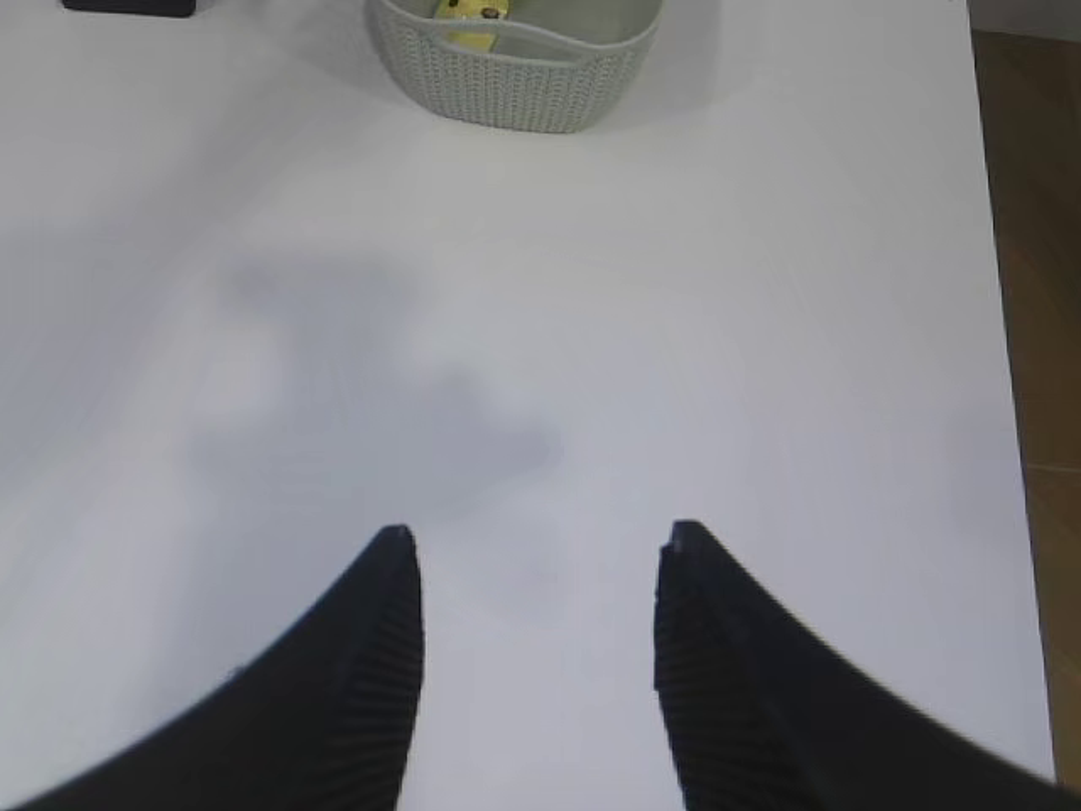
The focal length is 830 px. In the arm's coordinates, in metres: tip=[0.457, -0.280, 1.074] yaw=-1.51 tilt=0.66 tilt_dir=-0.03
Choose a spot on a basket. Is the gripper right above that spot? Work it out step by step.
Basket: at (564, 58)
Going straight down, the gripper lands at: (484, 564)
Error right in the picture ≈ 0.037 m
Error up in the picture ≈ 0.244 m
Picture right, in the arm's axes = (cos(yaw), sin(yaw)) = (cos(-1.51), sin(-1.51)) = (0.061, -0.998)
Picture up, in the arm's axes = (-sin(yaw), cos(yaw)) = (0.998, 0.061)
Move = error right × picture right + error up × picture up = 0.037 × (0.061, -0.998) + 0.244 × (0.998, 0.061) = (0.246, -0.022) m
Goal = tip + move = (0.457, -0.280) + (0.246, -0.022) = (0.703, -0.302) m
Distance to move = √(0.246² + (-0.022)²) = 0.247 m
Lined up (within 0.02 m)? 0.247 ≥ 0.02, so no
